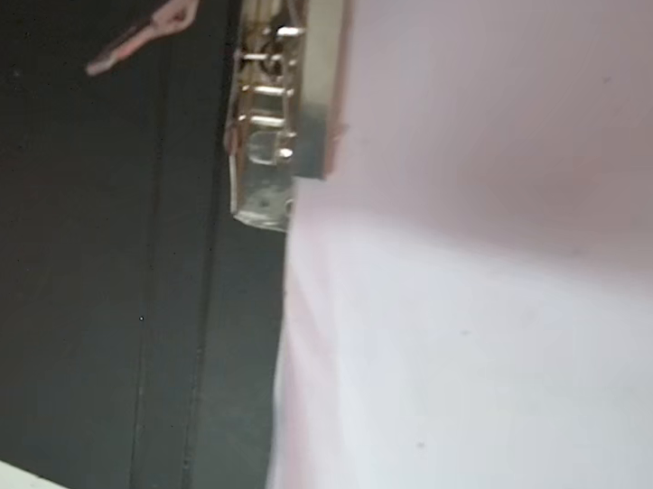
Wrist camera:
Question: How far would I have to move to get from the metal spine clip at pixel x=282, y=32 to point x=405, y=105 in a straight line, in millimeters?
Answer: 37

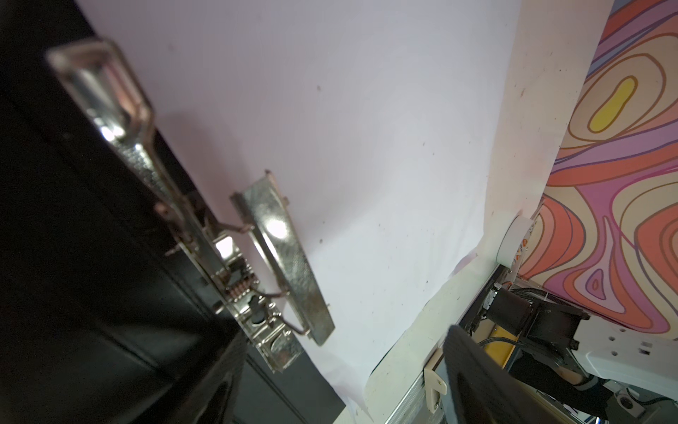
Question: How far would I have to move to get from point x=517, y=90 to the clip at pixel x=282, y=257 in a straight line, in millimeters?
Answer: 250

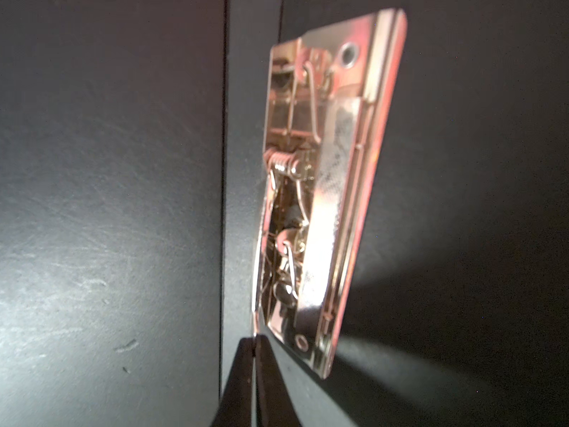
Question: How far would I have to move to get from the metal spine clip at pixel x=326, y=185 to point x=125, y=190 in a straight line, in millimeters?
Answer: 75

